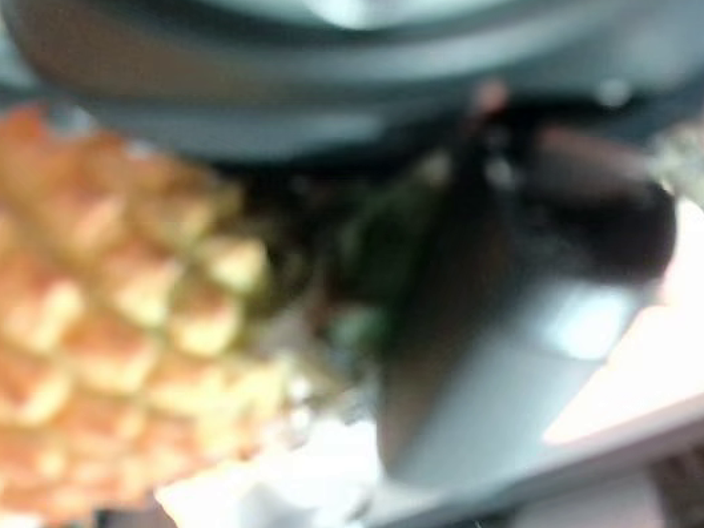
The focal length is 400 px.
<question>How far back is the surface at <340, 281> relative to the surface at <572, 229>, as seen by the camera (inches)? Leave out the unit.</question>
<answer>1.8</answer>
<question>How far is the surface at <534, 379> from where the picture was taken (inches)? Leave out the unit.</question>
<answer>2.0</answer>
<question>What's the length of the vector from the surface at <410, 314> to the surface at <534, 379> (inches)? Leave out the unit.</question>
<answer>1.1</answer>
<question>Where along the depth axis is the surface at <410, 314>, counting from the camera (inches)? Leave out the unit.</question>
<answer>2.9</answer>
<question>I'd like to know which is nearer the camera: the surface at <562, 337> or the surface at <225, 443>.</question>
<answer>surface at <562, 337></answer>
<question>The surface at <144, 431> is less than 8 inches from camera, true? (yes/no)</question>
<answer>yes</answer>
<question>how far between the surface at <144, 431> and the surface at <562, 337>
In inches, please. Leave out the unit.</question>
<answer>3.4</answer>
